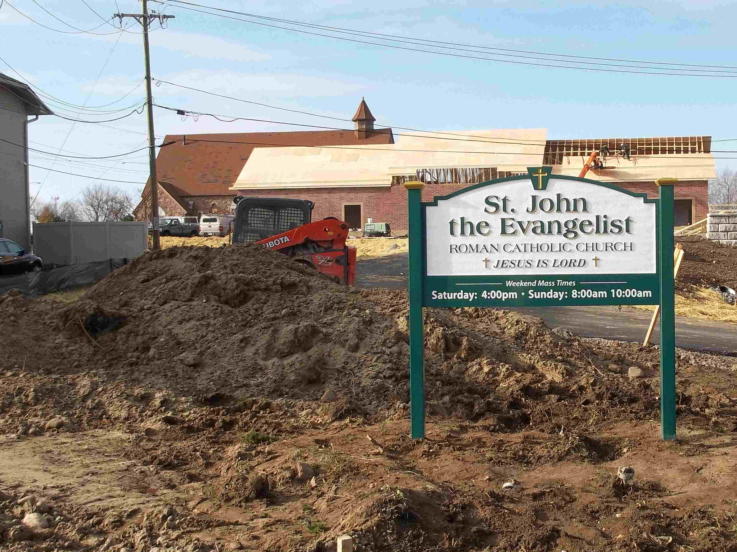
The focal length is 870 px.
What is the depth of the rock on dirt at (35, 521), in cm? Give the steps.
Edge pixels: (22, 520), (52, 520)
Real size ≈ 19.7 cm
Size in the image = 52 − 22 = 30 px
Depth = focal length × real size ÷ size in the image = 870 × 19.7 ÷ 30 = 571.3 cm
